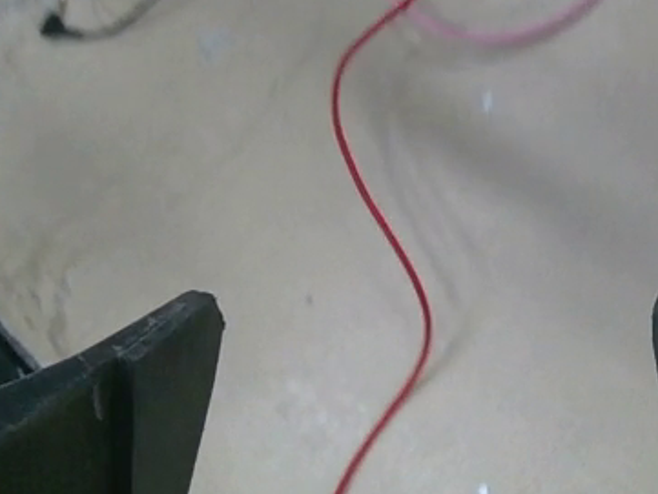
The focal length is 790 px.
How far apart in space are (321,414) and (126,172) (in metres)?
0.164

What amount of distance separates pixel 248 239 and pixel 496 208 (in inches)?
4.74

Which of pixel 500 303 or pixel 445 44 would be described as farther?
pixel 445 44

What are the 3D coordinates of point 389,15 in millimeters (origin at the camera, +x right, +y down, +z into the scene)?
(29, -110, 373)

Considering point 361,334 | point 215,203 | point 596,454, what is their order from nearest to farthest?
1. point 596,454
2. point 361,334
3. point 215,203

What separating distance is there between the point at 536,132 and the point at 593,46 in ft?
0.146

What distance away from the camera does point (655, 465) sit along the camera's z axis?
29.2 centimetres

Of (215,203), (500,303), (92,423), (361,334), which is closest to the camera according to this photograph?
(92,423)

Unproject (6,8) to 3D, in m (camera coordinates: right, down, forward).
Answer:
(-0.182, -0.137, 0.477)

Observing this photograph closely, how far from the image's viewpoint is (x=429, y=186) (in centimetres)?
34.9

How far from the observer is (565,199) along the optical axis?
32.3 centimetres

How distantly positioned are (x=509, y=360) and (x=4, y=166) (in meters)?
0.297

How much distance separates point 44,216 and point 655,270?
0.310 m

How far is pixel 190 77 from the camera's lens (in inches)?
16.33

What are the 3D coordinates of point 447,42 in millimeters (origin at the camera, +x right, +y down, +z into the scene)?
(55, -94, 357)

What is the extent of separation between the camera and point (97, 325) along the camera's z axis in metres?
0.413

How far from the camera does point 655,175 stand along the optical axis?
308 mm

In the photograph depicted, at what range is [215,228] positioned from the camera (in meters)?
0.393

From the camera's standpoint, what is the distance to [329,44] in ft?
1.258

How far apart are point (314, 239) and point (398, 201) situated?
0.044m

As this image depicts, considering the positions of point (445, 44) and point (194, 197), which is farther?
point (194, 197)

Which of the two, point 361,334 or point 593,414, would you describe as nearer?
point 593,414

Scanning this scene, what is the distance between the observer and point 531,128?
1.096 ft
